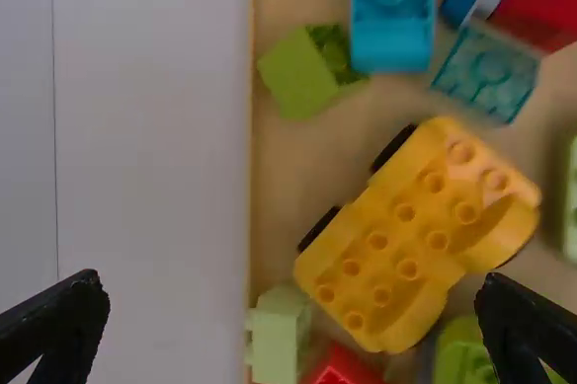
Scanning the picture left to right like English text, which would you reach first, the yellow car or the pale green block at 277,338? The pale green block
Does moving the yellow car to the image centre require decreasing its x-coordinate? Yes
If the photo were cut vertically halfway between the pale green block at 277,338 and the teal block at 487,70, would the teal block at 487,70 be on the right or left piece? Right
